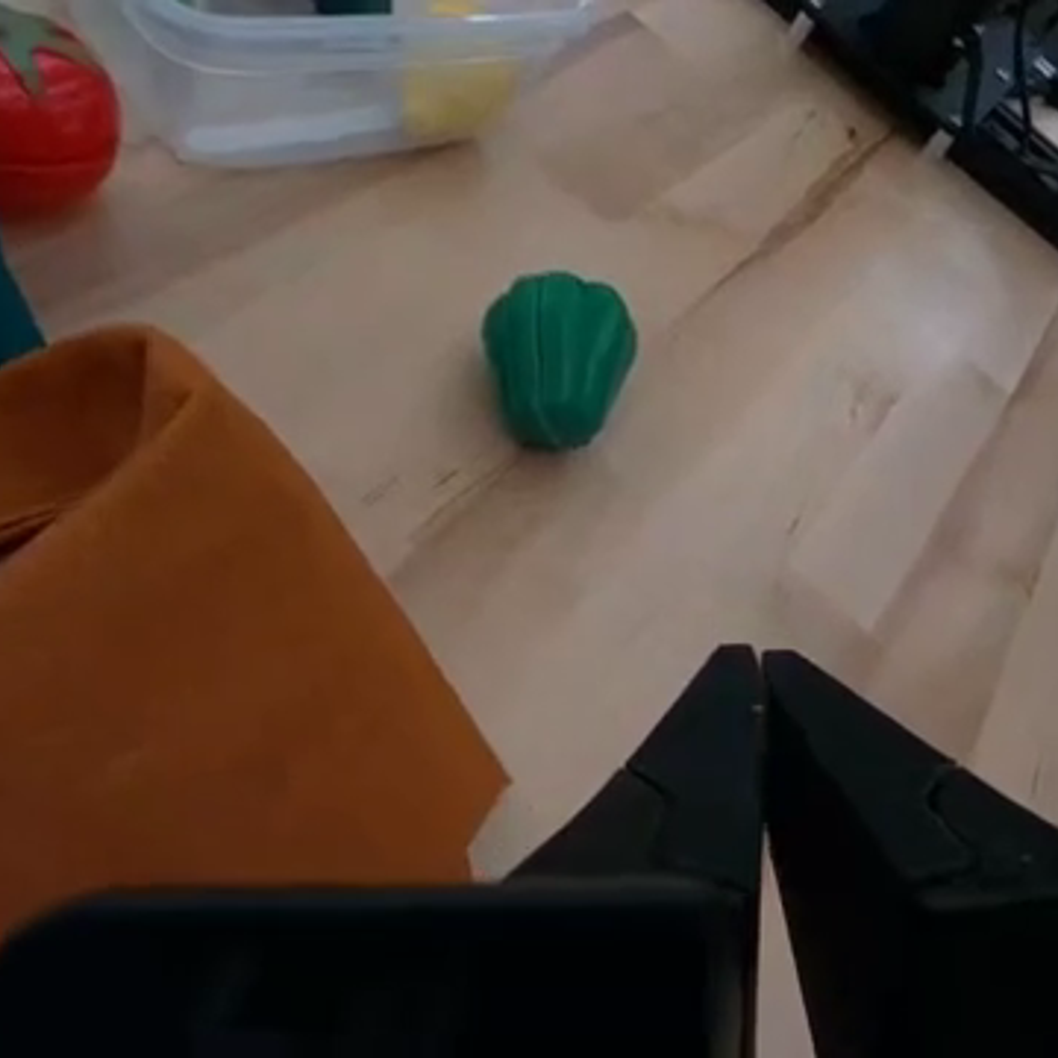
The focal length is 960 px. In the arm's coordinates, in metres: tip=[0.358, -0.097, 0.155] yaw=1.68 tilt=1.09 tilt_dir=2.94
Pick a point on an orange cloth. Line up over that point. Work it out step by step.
Orange cloth: at (48, 648)
Spot straight below the gripper: (386, 979)
Error right in the image ~ -0.080 m
Error up in the image ~ 0.026 m
Image right, in the arm's axes = (cos(yaw), sin(yaw)) = (cos(1.68), sin(1.68)) = (-0.109, 0.994)
Image up, in the arm's axes = (-sin(yaw), cos(yaw)) = (-0.994, -0.109)
Move = error right * image right + error up * image up = -0.080 * (-0.109, 0.994) + 0.026 * (-0.994, -0.109) = (-0.017, -0.082) m
New position = tip + move = (0.358, -0.097) + (-0.017, -0.082) = (0.341, -0.179) m
Length of the move = sqrt((-0.017)**2 + (-0.082)**2) = 0.084 m
Lined up already (within 0.02 m)? 0.084 >= 0.02, so no
